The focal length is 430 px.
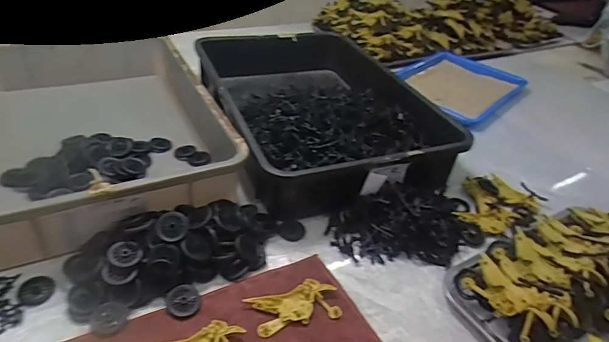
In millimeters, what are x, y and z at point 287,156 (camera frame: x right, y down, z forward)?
(-29, -25, 719)

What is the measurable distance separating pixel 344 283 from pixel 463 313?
5.81 inches

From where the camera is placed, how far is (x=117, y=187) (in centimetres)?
52.0

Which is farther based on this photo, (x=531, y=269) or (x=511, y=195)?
(x=511, y=195)

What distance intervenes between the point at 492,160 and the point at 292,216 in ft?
1.49

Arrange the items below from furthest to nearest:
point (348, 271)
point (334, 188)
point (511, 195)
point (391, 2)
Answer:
point (391, 2)
point (511, 195)
point (334, 188)
point (348, 271)

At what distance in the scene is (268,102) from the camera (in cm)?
82.1

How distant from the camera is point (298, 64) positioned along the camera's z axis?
1032 millimetres

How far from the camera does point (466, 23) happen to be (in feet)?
4.33

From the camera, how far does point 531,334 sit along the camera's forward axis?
1.547ft

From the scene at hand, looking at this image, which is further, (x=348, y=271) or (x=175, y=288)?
(x=348, y=271)

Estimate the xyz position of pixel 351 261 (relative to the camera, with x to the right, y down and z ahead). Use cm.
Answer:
(6.5, 12.4, 58.5)

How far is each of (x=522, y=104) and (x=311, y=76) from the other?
512 millimetres

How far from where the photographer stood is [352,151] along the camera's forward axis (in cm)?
71.9

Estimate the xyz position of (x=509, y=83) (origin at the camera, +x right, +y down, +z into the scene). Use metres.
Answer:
(0.523, -0.225, 1.093)

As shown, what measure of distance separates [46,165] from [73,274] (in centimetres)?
24.4

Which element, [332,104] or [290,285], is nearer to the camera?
[290,285]

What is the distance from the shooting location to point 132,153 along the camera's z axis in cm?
71.0

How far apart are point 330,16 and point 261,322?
3.443ft

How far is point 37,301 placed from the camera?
1.604 ft

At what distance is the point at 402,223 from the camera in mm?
598

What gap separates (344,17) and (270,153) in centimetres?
73.2

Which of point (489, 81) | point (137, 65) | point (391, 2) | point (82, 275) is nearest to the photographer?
point (82, 275)
